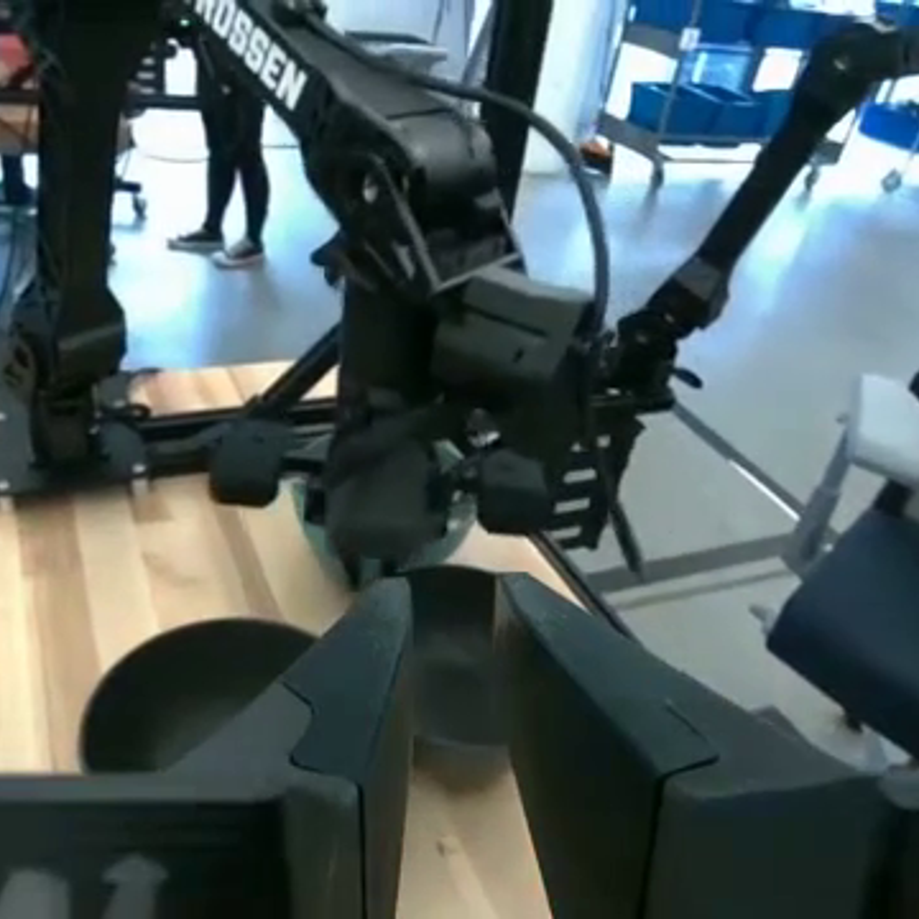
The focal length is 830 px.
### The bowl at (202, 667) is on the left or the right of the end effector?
Easy: left.

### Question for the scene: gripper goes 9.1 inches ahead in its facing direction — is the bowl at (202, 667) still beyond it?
Yes.

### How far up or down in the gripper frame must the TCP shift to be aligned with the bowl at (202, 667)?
Approximately 8.4 inches down.

